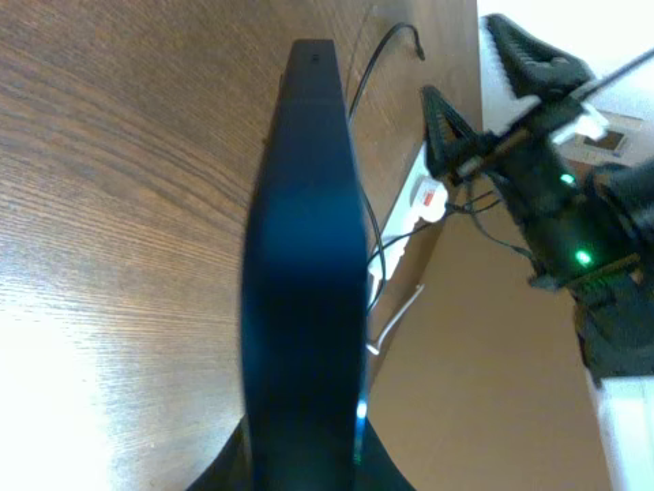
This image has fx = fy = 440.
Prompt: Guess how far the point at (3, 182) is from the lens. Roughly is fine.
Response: It's about 17 cm away.

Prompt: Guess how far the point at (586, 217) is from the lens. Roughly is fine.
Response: It's about 34 cm away.

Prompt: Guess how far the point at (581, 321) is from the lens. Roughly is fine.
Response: It's about 34 cm away.

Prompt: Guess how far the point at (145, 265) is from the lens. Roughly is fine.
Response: It's about 26 cm away.

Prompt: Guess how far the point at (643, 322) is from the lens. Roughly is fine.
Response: It's about 32 cm away.

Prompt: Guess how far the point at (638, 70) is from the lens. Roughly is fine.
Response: It's about 61 cm away.

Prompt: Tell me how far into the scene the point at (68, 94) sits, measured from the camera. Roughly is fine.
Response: Somewhere near 18 cm.

